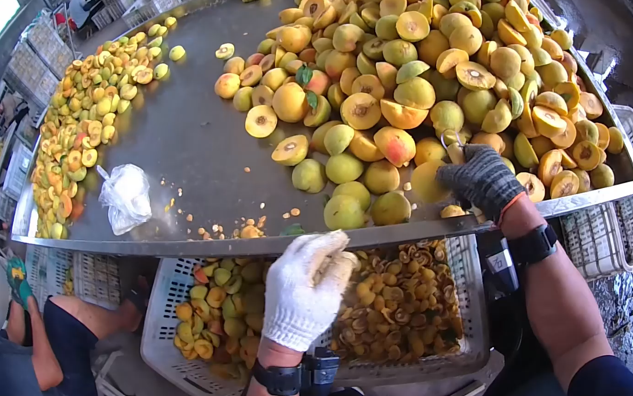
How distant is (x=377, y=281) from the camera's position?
0.633 meters

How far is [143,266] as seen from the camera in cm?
88.7

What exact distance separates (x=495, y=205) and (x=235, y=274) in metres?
0.636

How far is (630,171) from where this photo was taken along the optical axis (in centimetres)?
31.4

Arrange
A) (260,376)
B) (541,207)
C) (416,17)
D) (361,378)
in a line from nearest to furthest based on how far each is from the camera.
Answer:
(260,376) → (541,207) → (416,17) → (361,378)

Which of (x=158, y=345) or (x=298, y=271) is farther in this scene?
(x=158, y=345)

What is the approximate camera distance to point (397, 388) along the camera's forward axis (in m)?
0.653

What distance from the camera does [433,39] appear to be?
39.4cm

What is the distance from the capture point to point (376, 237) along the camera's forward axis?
1.283ft

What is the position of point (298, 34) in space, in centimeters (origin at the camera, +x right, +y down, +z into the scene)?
(-5.5, -36.3, 56.0)

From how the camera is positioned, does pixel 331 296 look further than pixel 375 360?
No

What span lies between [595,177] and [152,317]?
1082 millimetres

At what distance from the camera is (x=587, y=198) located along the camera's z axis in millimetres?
312

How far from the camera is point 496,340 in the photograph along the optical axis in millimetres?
413

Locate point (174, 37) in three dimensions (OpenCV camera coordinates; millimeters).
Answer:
(-593, -606, 889)

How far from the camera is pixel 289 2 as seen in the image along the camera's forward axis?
2.751 feet

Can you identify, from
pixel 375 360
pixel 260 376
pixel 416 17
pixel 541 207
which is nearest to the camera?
pixel 260 376

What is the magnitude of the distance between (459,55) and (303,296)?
409mm

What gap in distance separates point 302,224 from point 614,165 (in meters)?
0.663

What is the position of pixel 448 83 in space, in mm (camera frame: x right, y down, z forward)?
(217, -193, 412)

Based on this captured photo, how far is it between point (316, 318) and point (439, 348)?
48.2 centimetres

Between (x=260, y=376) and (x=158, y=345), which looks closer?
(x=260, y=376)

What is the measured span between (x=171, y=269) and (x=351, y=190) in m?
0.552
